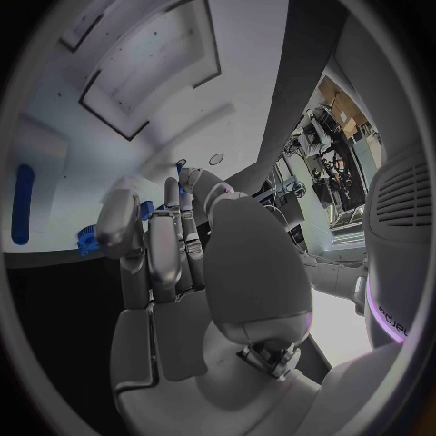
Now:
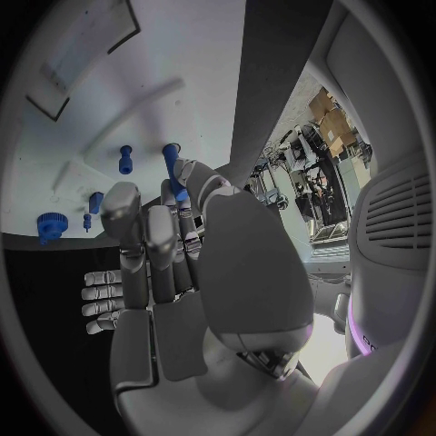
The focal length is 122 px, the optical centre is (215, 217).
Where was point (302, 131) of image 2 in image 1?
[313, 114]
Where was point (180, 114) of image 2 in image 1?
[227, 131]
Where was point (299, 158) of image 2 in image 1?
[313, 143]
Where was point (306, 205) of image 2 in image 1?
[324, 191]
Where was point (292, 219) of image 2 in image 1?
[311, 206]
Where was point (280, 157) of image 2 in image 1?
[294, 144]
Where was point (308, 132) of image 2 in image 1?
[320, 114]
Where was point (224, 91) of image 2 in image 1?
[260, 108]
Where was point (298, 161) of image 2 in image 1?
[312, 146]
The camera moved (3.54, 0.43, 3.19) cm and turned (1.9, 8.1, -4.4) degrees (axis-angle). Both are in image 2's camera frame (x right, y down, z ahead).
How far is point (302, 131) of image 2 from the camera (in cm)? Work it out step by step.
Match in image 1: (313, 114)
Lens distortion: too large to triangulate
Depth ≈ 197.7 cm
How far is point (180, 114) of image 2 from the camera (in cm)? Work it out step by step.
Match in image 1: (227, 131)
Lens distortion: too large to triangulate
Depth ≈ 9.9 cm
